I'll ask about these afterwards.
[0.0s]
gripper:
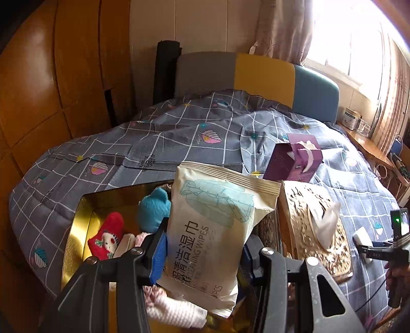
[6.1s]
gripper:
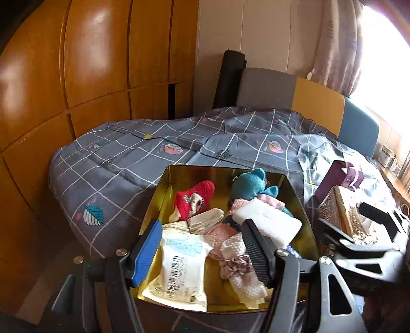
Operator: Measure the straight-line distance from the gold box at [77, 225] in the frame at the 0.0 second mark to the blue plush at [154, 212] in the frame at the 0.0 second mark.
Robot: 17.0 cm
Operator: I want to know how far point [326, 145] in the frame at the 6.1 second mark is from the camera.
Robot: About 59.3 cm from the camera.
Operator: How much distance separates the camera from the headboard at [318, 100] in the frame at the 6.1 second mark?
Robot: Approximately 72.4 cm.
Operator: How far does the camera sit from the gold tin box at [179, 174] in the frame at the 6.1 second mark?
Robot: Looks like 35.7 cm.
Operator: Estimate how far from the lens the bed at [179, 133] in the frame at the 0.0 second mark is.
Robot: It's about 48.7 cm away.
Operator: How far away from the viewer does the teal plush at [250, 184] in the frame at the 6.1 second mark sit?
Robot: Close to 29.2 cm.
